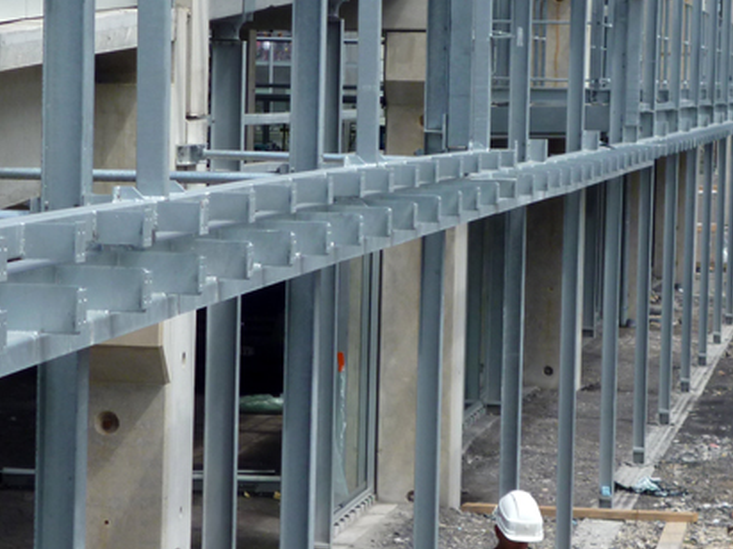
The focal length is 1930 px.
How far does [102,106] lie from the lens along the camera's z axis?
36.6 feet

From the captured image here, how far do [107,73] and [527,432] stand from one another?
37.0 feet

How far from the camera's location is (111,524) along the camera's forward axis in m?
10.8

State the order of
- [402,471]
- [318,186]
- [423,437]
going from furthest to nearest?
1. [402,471]
2. [423,437]
3. [318,186]

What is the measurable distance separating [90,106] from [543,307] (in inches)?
829

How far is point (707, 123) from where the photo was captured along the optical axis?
23535mm

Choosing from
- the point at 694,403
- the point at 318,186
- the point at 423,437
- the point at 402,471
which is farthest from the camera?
the point at 694,403

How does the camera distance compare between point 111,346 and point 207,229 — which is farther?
point 111,346

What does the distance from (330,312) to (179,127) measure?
4.13 meters

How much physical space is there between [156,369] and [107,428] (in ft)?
1.52

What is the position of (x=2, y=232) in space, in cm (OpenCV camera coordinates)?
(-82, -9, 435)

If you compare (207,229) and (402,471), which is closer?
(207,229)

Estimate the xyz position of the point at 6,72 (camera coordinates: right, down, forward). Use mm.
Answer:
(-1906, -1071, 10166)

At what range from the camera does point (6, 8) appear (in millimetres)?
10236

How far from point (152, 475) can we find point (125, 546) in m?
0.42

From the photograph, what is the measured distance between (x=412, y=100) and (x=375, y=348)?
2.42 m

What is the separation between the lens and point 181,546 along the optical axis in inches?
432

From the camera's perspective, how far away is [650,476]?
1882 centimetres

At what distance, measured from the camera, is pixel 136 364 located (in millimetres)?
10725

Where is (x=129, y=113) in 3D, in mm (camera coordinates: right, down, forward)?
(-1386, -943, 11245)

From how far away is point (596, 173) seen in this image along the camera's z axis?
14.2 meters

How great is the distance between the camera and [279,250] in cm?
646

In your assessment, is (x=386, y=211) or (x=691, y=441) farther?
(x=691, y=441)
